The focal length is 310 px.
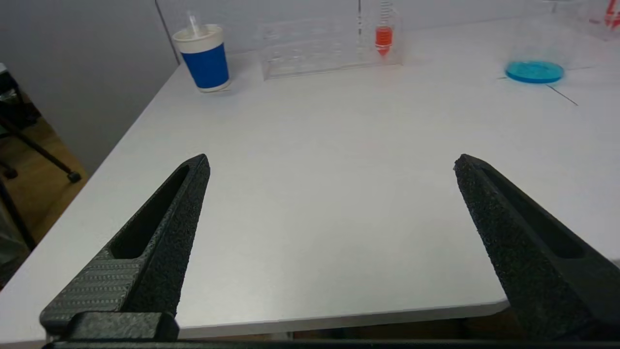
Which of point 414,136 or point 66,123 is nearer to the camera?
point 414,136

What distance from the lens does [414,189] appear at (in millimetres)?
301

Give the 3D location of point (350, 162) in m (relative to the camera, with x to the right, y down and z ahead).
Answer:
(0.048, -0.011, 0.345)

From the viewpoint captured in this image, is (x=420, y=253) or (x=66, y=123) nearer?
(x=420, y=253)

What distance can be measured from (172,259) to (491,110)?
41.6 centimetres

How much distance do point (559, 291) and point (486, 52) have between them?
22.51 inches

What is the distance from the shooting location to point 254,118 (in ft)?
1.482

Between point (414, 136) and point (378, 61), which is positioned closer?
point (414, 136)

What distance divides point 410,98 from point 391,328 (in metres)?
0.316

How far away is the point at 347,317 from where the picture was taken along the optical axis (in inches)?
8.55

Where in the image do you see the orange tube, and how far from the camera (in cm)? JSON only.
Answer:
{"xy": [382, 38], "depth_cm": 51.6}

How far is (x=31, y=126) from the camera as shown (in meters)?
2.425

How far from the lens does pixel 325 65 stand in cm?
55.1

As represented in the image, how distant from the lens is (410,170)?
322 millimetres

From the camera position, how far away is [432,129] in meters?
0.374

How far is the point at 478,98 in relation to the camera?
414 mm

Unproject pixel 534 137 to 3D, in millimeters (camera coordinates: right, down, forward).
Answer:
(249, -38, 339)

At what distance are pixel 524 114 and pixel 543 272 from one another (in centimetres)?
37.7
